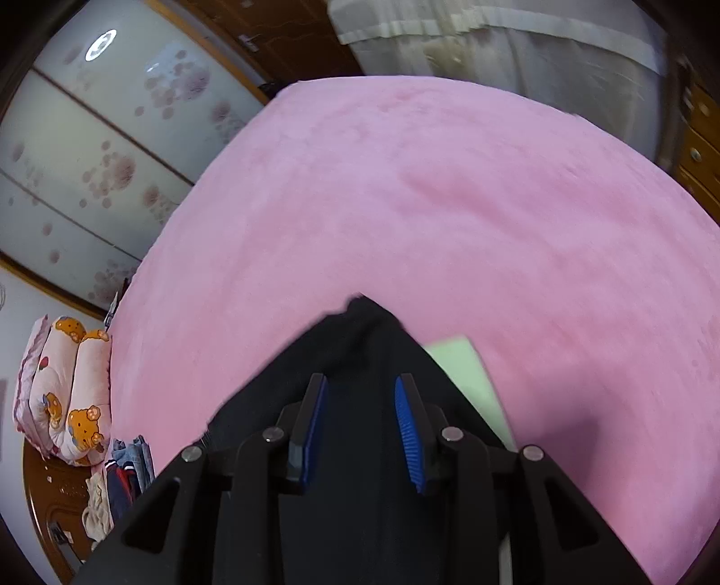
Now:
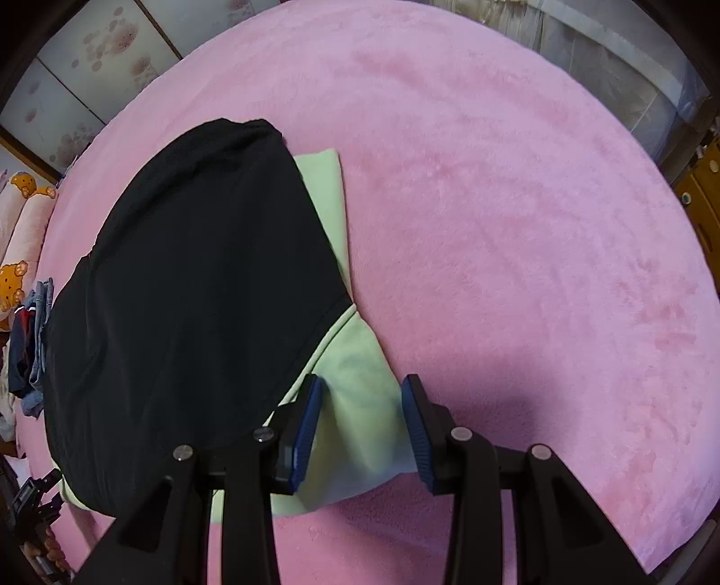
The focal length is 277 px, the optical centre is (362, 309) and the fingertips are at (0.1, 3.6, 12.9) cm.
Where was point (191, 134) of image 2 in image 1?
[303, 341]
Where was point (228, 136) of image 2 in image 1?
[345, 336]
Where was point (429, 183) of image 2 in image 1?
[559, 357]
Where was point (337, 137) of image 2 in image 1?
[458, 316]
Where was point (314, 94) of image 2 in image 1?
[396, 247]
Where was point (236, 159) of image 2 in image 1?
[362, 356]
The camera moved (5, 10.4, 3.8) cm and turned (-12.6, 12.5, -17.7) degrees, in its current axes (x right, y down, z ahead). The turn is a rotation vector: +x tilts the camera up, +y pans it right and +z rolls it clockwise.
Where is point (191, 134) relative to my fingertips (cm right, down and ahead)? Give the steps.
In image 1: (303, 341)
Lens distortion: too large to triangulate
Depth ≈ 17.7 cm
Right of the camera ≈ -15.6 cm
Down from the camera ≈ -16.0 cm
Offset = (right, down, depth) - fingertips = (-15.6, -16.0, 17.7) - (0.1, 3.6, 12.9) = (-15.7, -19.6, 4.8) cm
Between the fingers? no
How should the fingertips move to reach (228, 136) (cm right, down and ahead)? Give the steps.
In image 1: (345, 336)
Lens distortion: too large to triangulate
Depth ≈ 17.8 cm
Right of the camera ≈ -11.3 cm
Down from the camera ≈ -14.5 cm
Offset = (right, down, depth) - fingertips = (-11.3, -14.5, 17.8) - (0.1, 3.6, 12.9) = (-11.4, -18.1, 4.9) cm
Between the fingers? no
